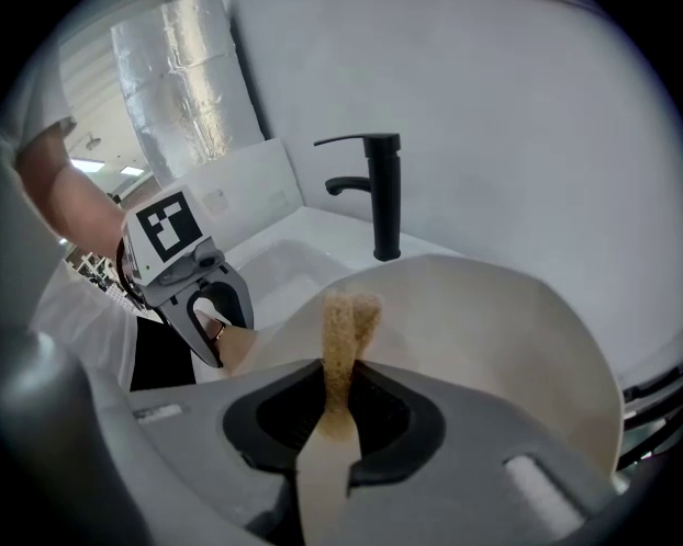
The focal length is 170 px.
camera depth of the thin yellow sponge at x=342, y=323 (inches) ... 4.0
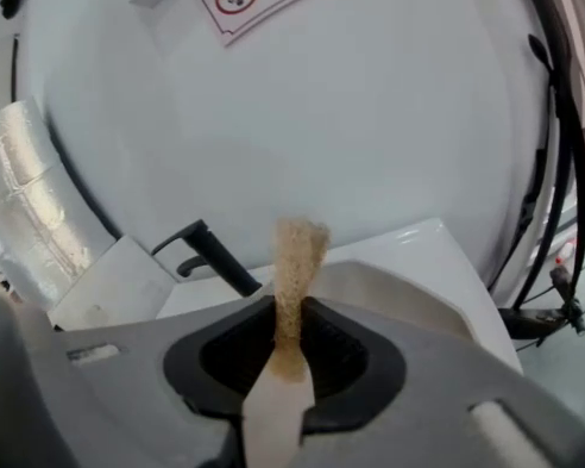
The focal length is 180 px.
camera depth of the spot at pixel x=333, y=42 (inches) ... 5.4
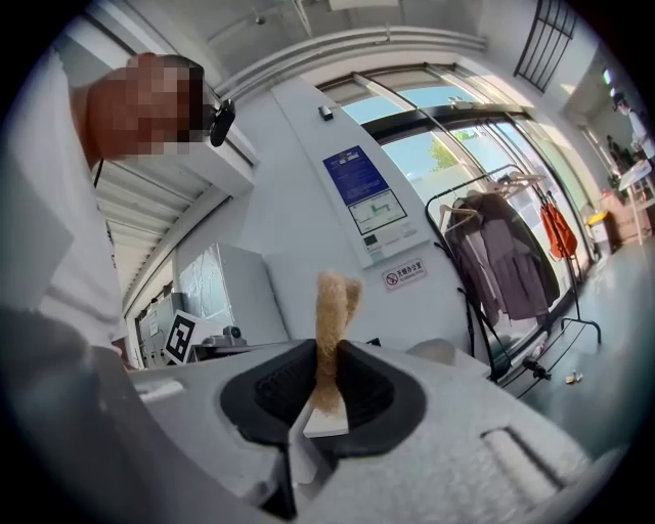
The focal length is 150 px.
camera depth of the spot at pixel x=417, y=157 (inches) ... 51.2
